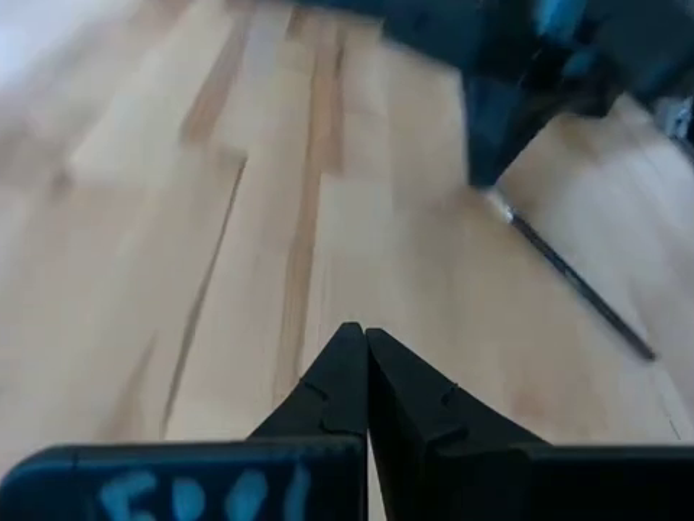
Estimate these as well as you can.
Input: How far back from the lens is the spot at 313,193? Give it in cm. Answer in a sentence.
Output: The spot at 313,193 lies at roughly 26.3 cm from the camera.
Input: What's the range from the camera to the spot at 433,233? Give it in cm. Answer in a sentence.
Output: Looking through the camera, the spot at 433,233 is about 26.4 cm away.
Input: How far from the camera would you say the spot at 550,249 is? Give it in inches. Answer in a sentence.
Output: The distance between the lens and the spot at 550,249 is 11.0 in.
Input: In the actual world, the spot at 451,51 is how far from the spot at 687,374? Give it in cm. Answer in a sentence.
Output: Measured point to point, the spot at 451,51 and the spot at 687,374 are 19.3 cm apart.
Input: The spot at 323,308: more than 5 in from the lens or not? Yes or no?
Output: Yes.
